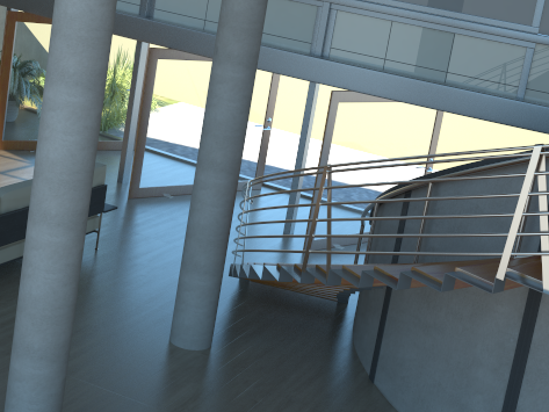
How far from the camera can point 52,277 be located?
6713 mm

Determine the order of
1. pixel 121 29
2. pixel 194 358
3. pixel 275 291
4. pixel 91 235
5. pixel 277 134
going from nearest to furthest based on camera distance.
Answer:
pixel 194 358 → pixel 275 291 → pixel 91 235 → pixel 121 29 → pixel 277 134

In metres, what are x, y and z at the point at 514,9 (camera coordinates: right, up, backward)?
(2.71, 2.21, -11.43)

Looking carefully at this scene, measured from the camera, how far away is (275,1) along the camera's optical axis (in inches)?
492

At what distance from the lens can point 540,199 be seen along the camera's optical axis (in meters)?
5.72

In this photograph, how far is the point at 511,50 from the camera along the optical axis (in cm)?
1153

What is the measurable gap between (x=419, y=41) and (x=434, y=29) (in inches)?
8.8

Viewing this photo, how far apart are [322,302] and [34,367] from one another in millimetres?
4450

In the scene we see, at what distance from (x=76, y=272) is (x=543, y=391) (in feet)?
10.9

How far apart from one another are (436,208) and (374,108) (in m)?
4.44

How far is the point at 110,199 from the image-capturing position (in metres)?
13.1

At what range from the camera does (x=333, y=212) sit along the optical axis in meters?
12.5

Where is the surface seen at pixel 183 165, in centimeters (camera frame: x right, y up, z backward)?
(-121, 55, -1374)

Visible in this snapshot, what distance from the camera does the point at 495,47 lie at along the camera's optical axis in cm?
1159

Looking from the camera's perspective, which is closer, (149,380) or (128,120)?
(149,380)

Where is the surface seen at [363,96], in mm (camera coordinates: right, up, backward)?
(1070, 1306, -12243)

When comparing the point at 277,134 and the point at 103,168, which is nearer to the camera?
the point at 103,168

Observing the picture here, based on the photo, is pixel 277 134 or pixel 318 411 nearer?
pixel 318 411

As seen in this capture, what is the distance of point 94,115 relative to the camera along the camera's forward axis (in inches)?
256

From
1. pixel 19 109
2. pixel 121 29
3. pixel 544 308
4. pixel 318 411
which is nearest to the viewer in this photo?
pixel 544 308

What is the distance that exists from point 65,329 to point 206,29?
22.4ft

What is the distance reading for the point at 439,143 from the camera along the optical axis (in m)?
20.7

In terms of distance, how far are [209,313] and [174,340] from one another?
40 cm
